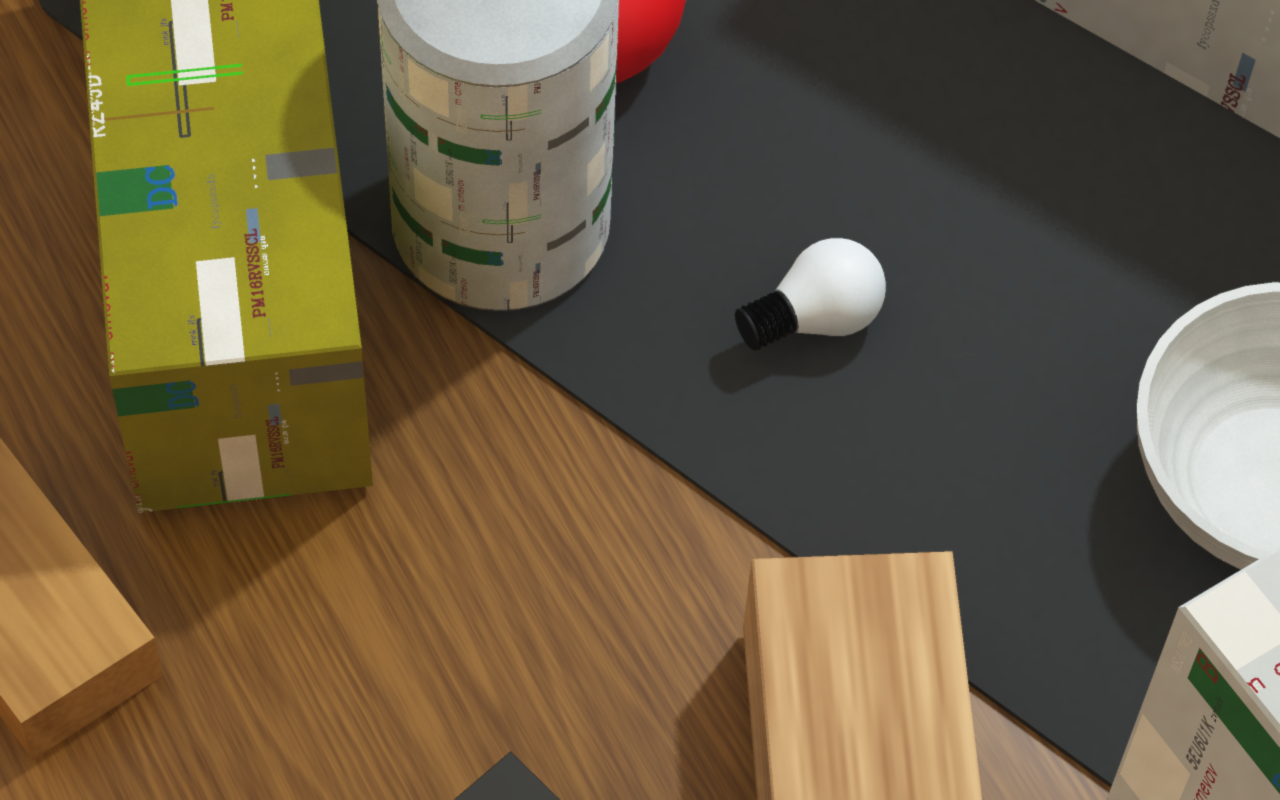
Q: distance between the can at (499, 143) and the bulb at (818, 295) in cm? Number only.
11.4
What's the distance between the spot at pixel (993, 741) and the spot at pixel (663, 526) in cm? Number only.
11.4
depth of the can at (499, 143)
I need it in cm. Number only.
91.0
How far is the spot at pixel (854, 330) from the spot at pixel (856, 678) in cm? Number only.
13.2
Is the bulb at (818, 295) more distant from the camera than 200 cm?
no
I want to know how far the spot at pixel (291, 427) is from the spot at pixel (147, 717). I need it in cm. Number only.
9.0
